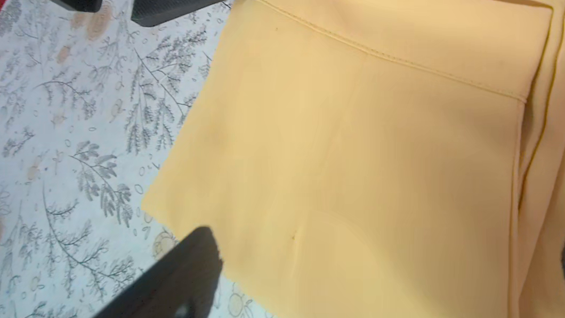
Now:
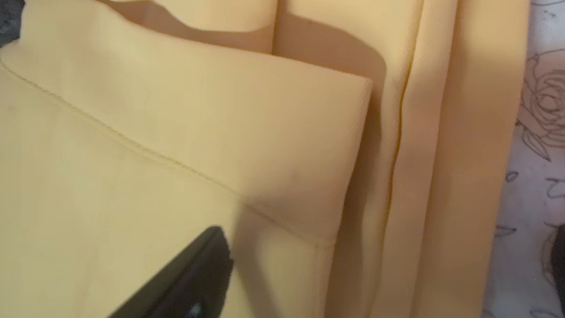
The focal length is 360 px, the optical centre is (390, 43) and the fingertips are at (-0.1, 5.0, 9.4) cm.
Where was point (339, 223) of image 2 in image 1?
[528, 92]
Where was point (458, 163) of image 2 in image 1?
out of view
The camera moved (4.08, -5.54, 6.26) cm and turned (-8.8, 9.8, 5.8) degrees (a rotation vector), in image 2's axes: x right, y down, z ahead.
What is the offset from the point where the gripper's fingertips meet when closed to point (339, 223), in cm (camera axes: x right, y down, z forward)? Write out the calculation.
Same point in image 1: (528, 92)
Lens distortion: small
Corrected for the turn = (528, 92) rotated by (8.8, -9.8, -5.8) degrees = (462, 25)
Shift in y = 25 − 223 = -198 px
Pixels from centre = 25 − 43 = -18 px
Depth = (focal length × move down − pixels from centre × move ahead) ÷ shift = (360 × (-5.54) − (-18) × 6.26) ÷ (-198) = (-1994.4 − (-112.68)) ÷ (-198) = -1881.72 ÷ (-198) = 9.5 cm
Right of the camera ≈ -1.4 cm
Down from the camera ≈ 4.4 cm
From the fingertips = (right, down, depth) − fingertips = (-1.4, 4.4, 9.5) − (-0.1, 5.0, 9.4) = (-1.3, -0.6, 0.1) cm
Is that point where the fingertips would close? yes
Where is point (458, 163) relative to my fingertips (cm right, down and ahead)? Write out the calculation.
Same point in image 1: out of view, so can't triangulate
Depth by eye ≈ 10.1 cm
Right of the camera ≈ 1.9 cm
Down from the camera ≈ 3.1 cm
From the fingertips = (right, down, depth) − fingertips = (1.9, 3.1, 10.1) − (-0.1, 5.0, 9.4) = (2.0, -1.9, 0.7) cm
Is that point where the fingertips would close? maybe
